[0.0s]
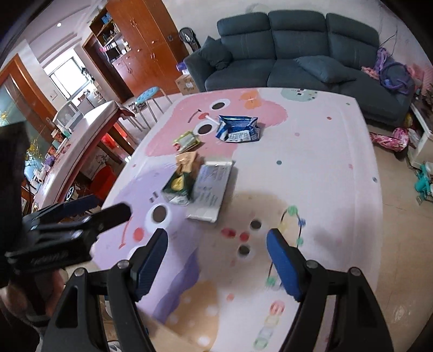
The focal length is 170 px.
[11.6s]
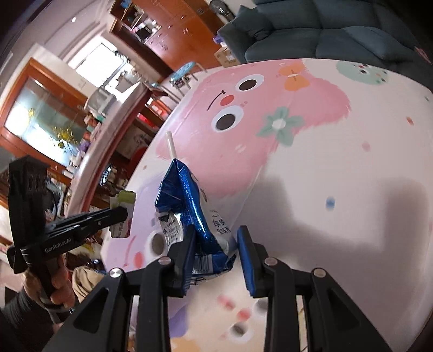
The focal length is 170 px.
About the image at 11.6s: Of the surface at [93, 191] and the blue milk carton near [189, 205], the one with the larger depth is the surface at [93, 191].
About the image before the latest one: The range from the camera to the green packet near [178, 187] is 30 centimetres.
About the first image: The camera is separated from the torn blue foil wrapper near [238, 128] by 36 centimetres.
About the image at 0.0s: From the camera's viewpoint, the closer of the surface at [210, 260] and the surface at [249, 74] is the surface at [210, 260].
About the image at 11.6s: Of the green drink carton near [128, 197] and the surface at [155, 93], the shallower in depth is the green drink carton near [128, 197].
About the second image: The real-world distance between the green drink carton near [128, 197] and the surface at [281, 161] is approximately 20 centimetres.
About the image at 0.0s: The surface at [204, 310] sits 20 centimetres from the camera.
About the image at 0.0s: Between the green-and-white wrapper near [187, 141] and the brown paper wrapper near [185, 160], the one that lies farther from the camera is the green-and-white wrapper.
